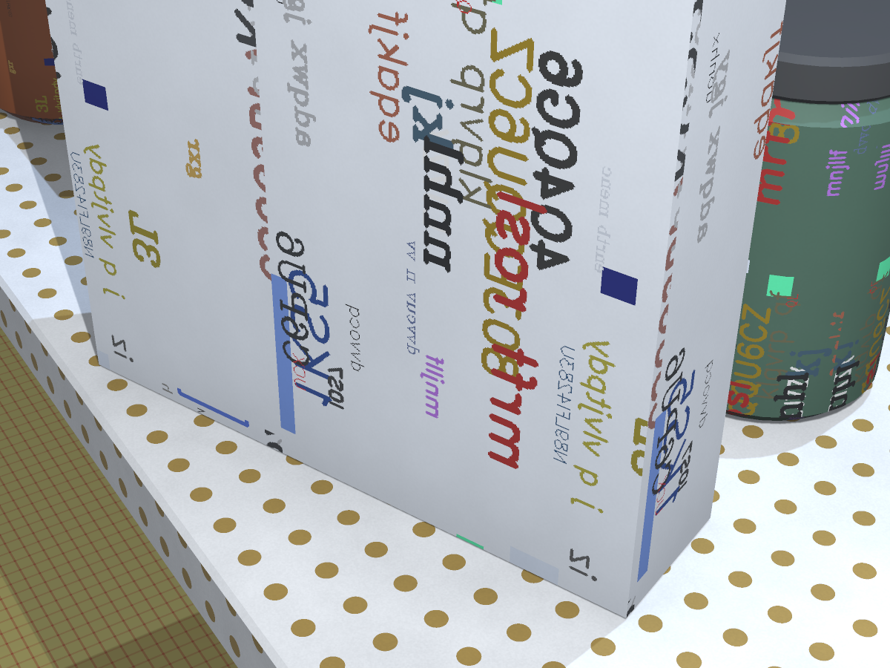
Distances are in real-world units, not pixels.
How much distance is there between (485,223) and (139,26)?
0.124 m

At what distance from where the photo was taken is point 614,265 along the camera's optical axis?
379mm

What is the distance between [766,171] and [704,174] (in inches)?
3.73

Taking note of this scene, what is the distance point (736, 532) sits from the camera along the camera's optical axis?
471 mm

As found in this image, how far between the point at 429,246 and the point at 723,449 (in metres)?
0.147

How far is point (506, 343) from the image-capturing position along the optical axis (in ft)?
1.360

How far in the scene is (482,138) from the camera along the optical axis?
385 mm

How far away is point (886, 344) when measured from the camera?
1.824 feet

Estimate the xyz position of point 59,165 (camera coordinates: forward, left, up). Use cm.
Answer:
(66.1, 16.9, 7.3)

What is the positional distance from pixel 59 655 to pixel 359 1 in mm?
1042

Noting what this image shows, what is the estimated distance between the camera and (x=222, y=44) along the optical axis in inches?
16.71

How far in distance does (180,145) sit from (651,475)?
17.2cm

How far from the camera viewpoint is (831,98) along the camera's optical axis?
1.462 ft

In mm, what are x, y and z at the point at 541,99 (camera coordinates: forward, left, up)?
(368, -24, 57)

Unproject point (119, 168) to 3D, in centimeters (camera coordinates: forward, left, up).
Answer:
(47.8, 10.3, 5.2)

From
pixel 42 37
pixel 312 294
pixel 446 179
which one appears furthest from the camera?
pixel 42 37

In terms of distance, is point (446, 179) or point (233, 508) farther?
point (233, 508)

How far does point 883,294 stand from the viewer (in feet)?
1.632

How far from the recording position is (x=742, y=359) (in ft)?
1.637

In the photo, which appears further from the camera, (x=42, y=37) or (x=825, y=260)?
(x=42, y=37)

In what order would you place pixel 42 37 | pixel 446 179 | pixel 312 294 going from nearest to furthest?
pixel 446 179 → pixel 312 294 → pixel 42 37

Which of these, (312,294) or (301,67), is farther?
(312,294)

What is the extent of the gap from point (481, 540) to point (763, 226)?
131 mm
